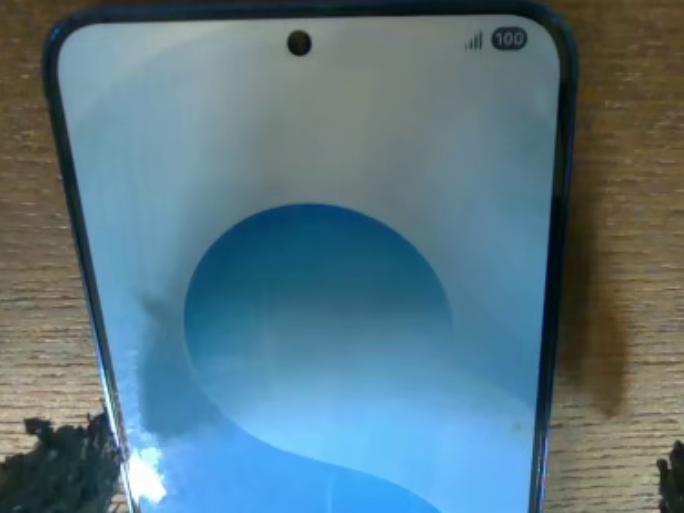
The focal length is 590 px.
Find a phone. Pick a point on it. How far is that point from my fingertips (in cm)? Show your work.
Where the fingertips would meet: pixel (396, 470), depth ≈ 9.5 cm
Phone: pixel (314, 148), depth ≈ 8.5 cm
Forward = object depth - fingertip depth = 8.5 - 9.5 = -1.0 cm
Right of the fingertips ≈ -1.2 cm
Down from the fingertips ≈ -5.0 cm
Distance = sqrt(forward^2 + right^2 + down^2) = sqrt((-1.0)^2 + (-1.2)^2 + (-5.0)^2) = 5.2 cm
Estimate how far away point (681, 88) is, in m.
0.09
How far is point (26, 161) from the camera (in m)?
0.10
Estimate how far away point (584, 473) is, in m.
0.11
